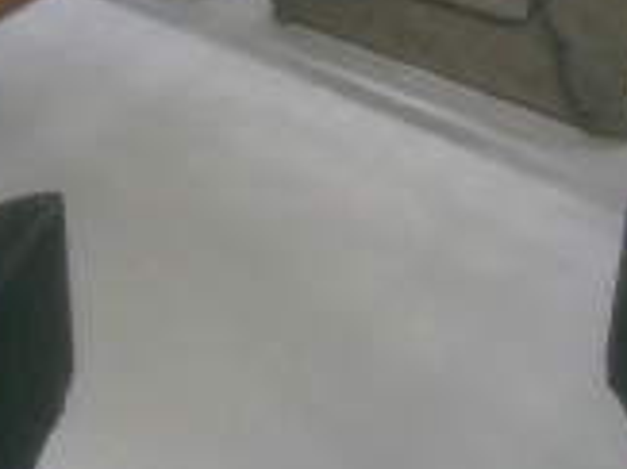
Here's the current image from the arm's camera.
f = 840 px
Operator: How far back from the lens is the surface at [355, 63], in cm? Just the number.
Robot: 30
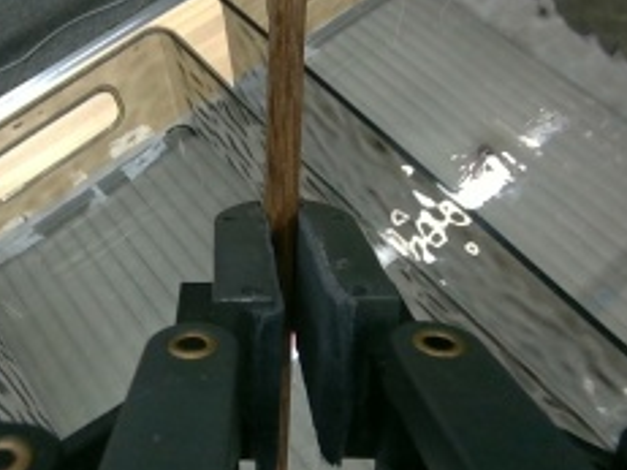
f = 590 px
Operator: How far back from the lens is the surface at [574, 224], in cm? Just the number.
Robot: 31
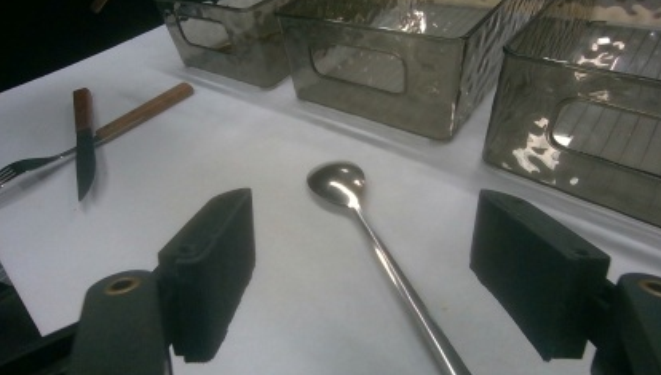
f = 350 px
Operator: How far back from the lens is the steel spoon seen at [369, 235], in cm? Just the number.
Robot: 20
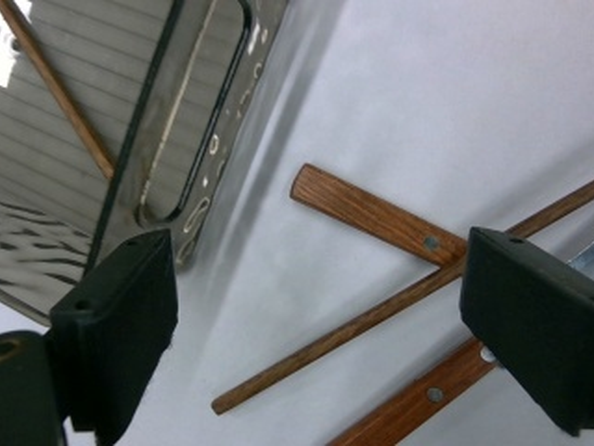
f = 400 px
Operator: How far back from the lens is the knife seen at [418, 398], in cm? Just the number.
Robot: 17
